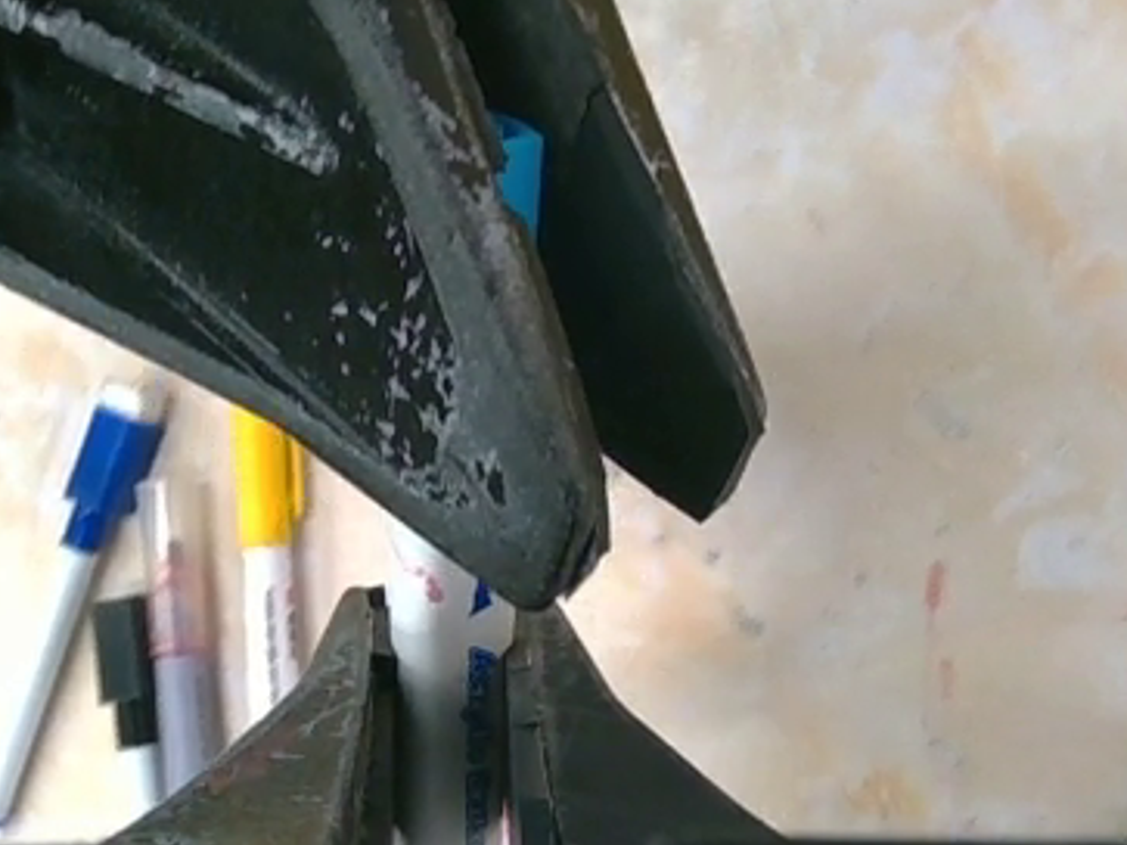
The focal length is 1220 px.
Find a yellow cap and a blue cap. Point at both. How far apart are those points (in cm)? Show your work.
Yellow cap: pixel (259, 486), depth ≈ 26.3 cm
Blue cap: pixel (119, 445), depth ≈ 27.3 cm
Gap in the image plane ≈ 3.5 cm
Depth gap = 27.3 - 26.3 = 1.0 cm
Straight-line distance = √(gap in the image plane² + depth gap²) = √(3.5² + 1.0²) = 3.6 cm
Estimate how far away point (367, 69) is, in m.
0.08
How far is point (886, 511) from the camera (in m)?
0.23
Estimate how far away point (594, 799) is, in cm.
8.6
